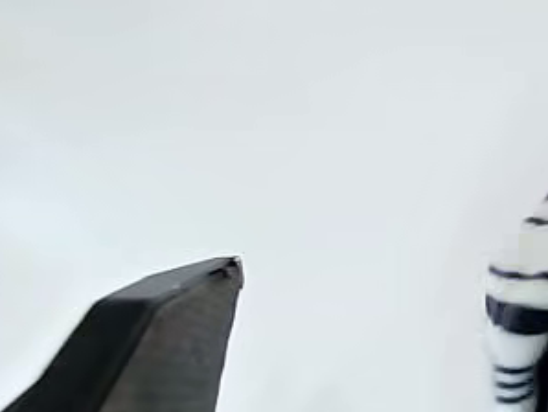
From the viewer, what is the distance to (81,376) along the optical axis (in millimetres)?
65

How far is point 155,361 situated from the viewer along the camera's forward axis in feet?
0.23

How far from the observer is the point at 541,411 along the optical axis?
0.07 m

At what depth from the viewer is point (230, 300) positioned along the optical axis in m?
0.10

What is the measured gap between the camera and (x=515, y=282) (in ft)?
0.23

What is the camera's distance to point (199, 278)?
86mm

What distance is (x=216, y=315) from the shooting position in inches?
3.55

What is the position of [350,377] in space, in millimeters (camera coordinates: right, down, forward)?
(16, 36, 114)

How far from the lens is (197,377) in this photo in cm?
8.2

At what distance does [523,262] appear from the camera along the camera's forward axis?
0.07 m
